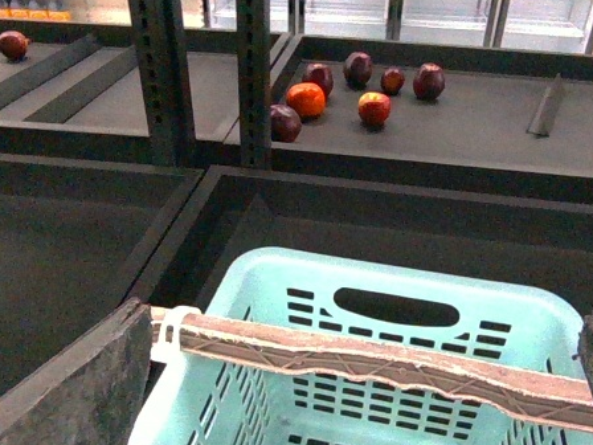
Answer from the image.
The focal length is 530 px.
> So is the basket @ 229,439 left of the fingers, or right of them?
left
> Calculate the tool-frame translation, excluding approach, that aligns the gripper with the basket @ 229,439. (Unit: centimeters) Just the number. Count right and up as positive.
(-7.5, -29.0)
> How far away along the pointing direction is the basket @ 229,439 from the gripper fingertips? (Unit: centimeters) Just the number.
18.3
